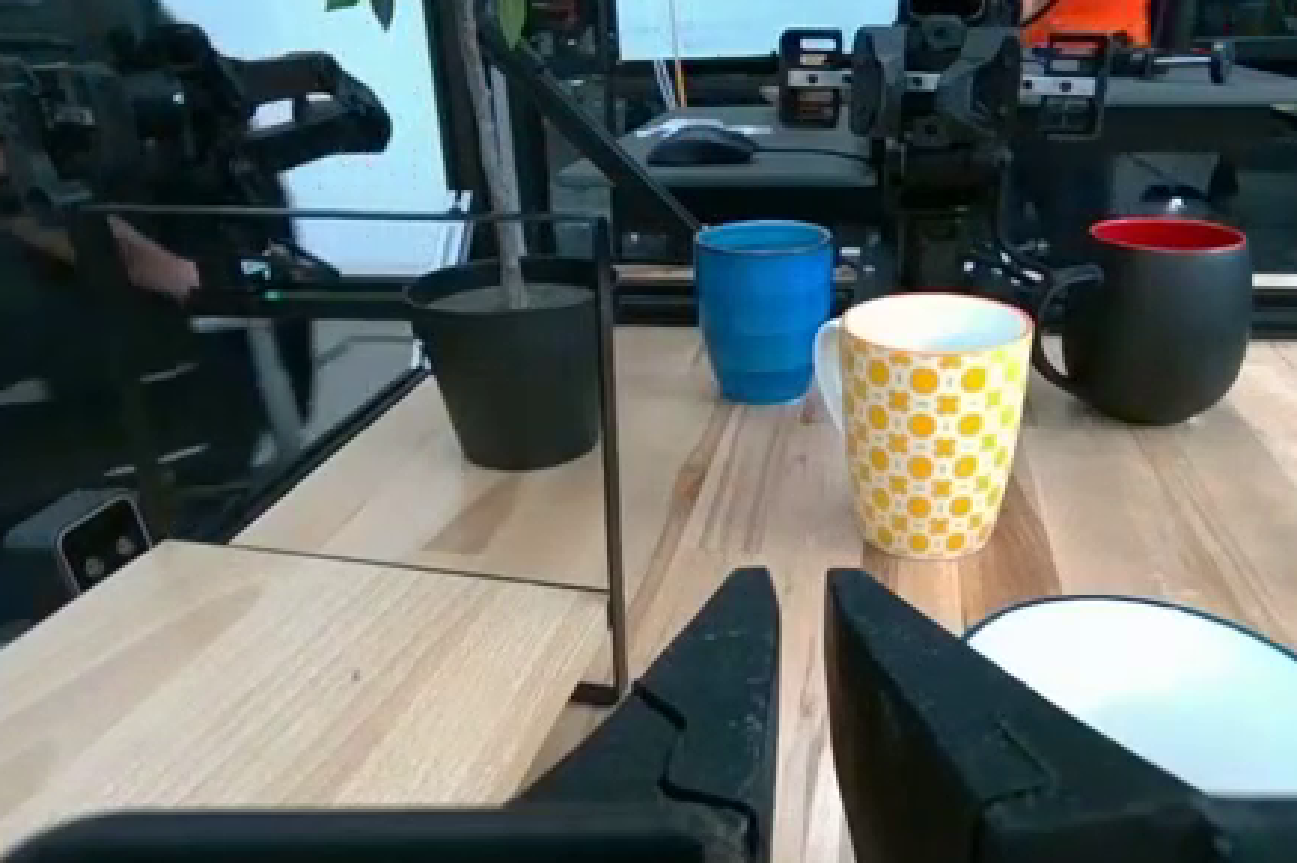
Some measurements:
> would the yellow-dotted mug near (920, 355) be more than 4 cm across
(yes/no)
Yes
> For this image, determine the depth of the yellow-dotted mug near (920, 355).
39.7 cm
